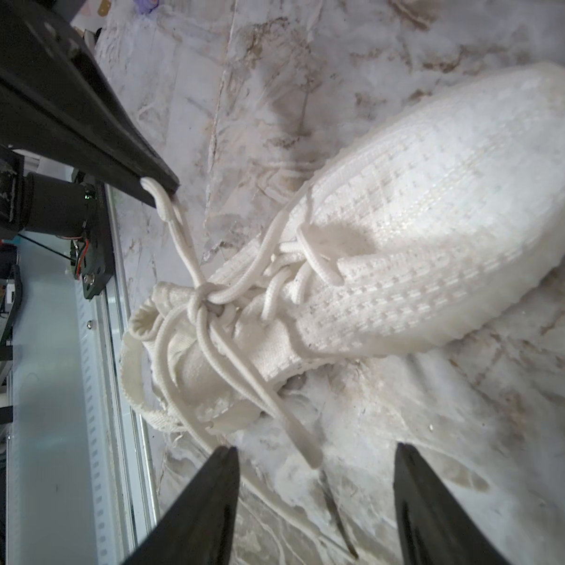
Estimate how much forward motion is left before the fingertips draw level with the shoe. No need to be exact. Answer in a sentence.
The shoe lies ahead of the gripper tips, along the gripper axis, by 43 mm.
